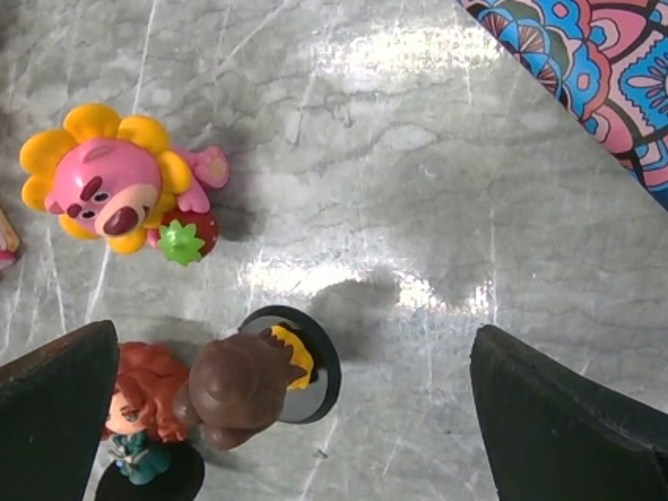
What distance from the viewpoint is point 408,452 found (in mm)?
219

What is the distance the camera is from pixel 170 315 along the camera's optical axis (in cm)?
26.0

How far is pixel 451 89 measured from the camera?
0.189m

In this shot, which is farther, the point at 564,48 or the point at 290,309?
the point at 290,309

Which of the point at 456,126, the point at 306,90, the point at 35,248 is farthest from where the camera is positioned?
the point at 35,248

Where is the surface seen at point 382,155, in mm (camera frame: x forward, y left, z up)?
(203, -16, 31)

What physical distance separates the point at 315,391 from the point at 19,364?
13.0cm

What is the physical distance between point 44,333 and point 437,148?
0.719ft

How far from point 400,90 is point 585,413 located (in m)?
0.131

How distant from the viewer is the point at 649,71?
0.511ft

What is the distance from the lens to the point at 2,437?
0.094 meters

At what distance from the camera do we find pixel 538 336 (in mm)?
191

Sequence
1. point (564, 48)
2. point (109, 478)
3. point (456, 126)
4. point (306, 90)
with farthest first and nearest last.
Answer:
point (109, 478), point (306, 90), point (456, 126), point (564, 48)

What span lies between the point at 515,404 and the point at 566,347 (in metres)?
0.079

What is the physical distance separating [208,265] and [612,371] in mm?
148

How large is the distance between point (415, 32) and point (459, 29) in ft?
0.045

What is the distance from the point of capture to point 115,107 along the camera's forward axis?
0.253 m

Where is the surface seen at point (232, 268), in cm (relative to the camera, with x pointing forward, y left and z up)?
(24.0, 4.0, -0.7)

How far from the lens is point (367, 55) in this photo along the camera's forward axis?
0.654 feet

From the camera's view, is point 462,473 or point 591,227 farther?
point 462,473

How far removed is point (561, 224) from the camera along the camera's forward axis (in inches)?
7.16

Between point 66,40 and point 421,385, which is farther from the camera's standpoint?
point 66,40

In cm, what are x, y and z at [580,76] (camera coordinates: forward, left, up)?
(16.1, -6.3, 4.5)
